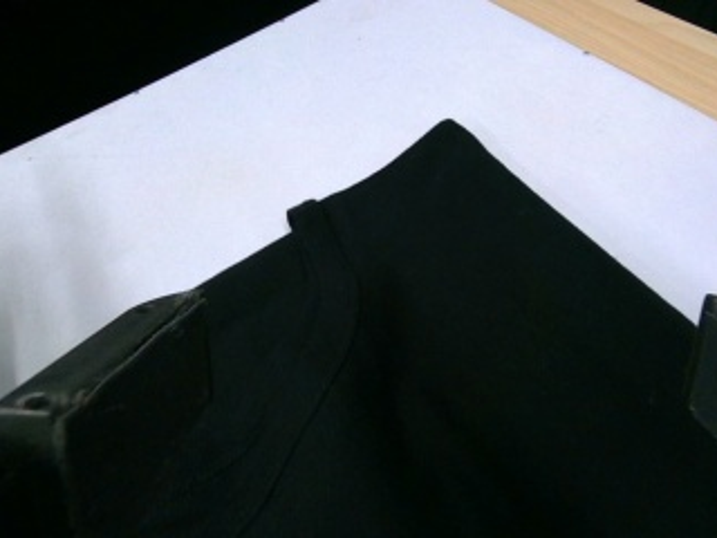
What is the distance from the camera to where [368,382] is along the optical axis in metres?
0.202

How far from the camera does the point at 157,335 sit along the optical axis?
75mm

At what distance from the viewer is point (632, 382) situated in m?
0.176

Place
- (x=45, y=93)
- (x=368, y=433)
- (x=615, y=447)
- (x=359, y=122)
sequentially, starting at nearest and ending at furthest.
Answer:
(x=615, y=447), (x=368, y=433), (x=359, y=122), (x=45, y=93)

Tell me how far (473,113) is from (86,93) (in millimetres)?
331

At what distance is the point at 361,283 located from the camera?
230 millimetres

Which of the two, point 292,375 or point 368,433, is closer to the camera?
point 368,433

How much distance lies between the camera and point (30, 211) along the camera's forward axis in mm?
324

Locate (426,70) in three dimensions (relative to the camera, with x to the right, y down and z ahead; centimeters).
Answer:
(4.6, -13.2, 32.0)

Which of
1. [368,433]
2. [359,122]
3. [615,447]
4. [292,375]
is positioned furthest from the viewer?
[359,122]

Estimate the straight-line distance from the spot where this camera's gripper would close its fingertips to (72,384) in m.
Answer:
0.072

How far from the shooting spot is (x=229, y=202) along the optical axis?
11.33 inches

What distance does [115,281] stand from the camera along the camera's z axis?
272mm

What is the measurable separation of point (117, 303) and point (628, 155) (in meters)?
0.277

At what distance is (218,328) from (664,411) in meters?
0.191

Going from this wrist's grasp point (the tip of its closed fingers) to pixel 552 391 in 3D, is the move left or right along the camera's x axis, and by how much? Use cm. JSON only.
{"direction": "right", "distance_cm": 5.6}

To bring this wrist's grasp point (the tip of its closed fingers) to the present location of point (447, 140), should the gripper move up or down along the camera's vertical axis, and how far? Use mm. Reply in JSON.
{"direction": "up", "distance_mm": 77}

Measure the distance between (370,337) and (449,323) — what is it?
35 mm

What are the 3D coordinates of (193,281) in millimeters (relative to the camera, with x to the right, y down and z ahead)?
(-85, 6, 260)

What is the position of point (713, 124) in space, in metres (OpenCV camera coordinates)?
(0.188, -0.077, 0.241)

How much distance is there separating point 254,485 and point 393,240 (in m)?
0.123

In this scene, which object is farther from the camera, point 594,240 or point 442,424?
point 594,240

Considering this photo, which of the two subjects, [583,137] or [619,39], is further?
[619,39]

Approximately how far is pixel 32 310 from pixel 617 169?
1.039 ft

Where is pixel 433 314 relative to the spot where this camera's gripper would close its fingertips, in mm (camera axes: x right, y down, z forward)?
(15, 14, 100)

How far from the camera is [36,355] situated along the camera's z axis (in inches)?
10.03

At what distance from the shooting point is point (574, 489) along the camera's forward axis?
0.162 meters
